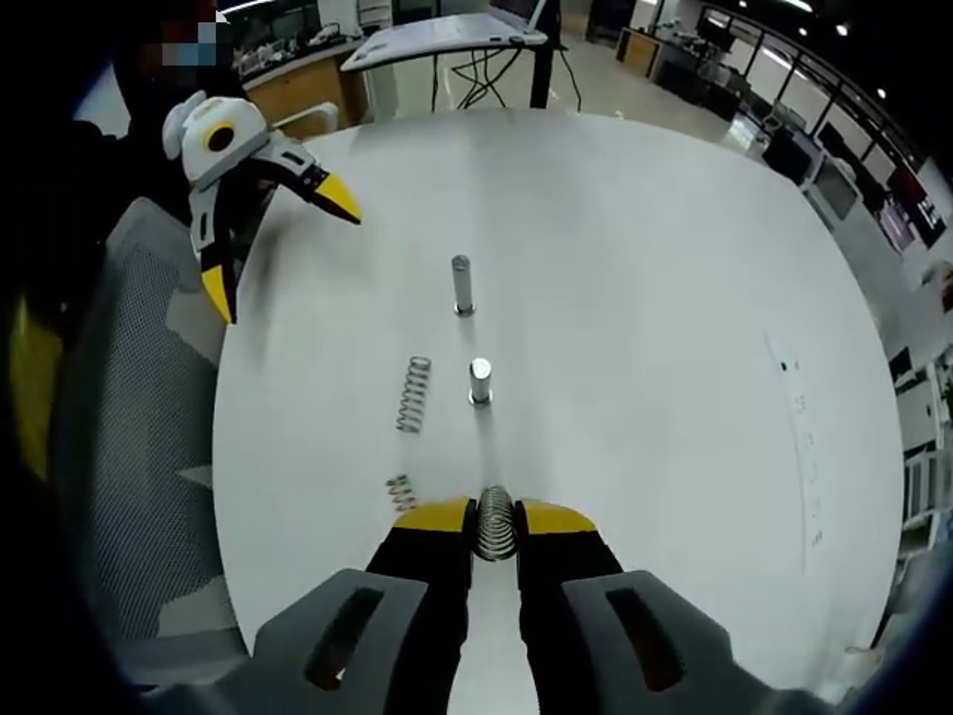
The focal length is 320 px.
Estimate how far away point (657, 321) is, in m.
0.249
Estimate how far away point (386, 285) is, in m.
0.255
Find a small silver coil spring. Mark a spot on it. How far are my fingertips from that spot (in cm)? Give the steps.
Where the fingertips would meet: pixel (497, 507), depth ≈ 12.5 cm
Small silver coil spring: pixel (419, 371), depth ≈ 22.7 cm
Ahead = object depth - fingertip depth = 22.7 - 12.5 = 10.2 cm
Right of the fingertips ≈ -5.4 cm
Down from the fingertips ≈ -5.6 cm
Total distance = √(ahead² + right² + down²) = √(10.2² + (-5.4)² + (-5.6)²) = 12.8 cm
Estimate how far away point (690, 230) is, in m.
0.300
